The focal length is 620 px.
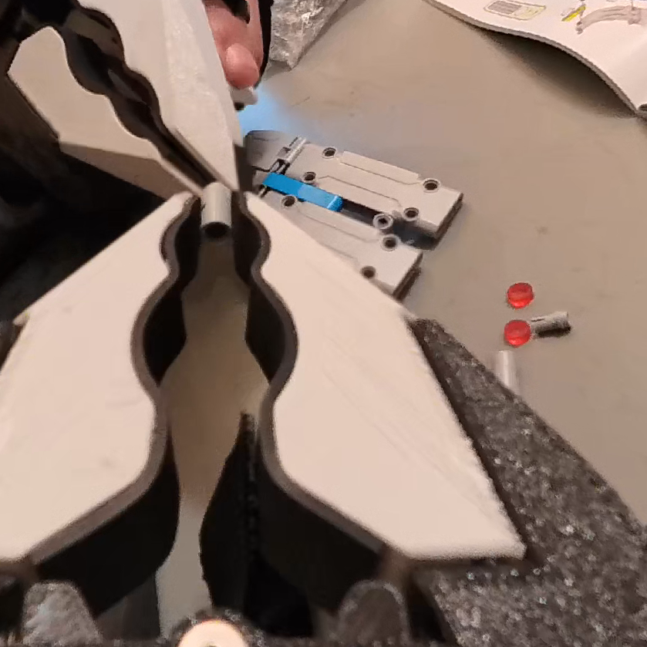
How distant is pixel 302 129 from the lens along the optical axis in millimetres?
347

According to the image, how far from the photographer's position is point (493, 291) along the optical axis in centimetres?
22.8

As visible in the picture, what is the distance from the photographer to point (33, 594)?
0.06 metres

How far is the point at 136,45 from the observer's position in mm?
156

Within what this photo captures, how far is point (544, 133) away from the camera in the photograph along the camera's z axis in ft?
0.85

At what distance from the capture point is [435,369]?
0.09m

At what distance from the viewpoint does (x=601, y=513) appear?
0.08 m

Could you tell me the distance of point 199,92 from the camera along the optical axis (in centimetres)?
15.2

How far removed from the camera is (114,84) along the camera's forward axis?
0.18m
